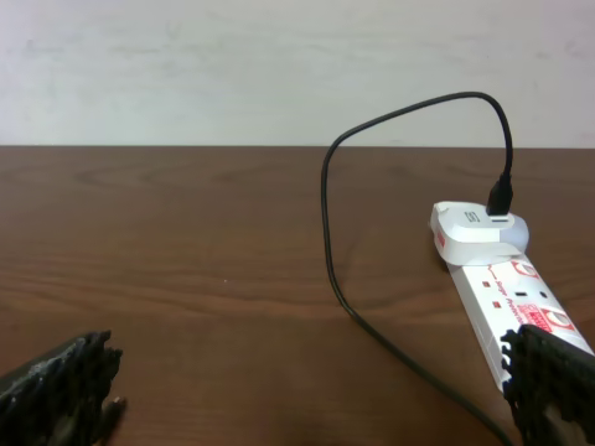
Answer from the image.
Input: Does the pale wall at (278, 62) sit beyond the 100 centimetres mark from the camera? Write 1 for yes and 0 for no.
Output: 0
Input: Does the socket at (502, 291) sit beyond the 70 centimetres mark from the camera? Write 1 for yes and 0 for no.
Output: 0
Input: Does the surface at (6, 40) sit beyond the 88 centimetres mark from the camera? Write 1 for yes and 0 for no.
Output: 0
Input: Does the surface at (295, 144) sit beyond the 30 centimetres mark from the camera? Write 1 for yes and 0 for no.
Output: 1
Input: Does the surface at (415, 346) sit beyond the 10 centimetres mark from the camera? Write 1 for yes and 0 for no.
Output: 1
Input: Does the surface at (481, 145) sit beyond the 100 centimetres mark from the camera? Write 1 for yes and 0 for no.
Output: 0
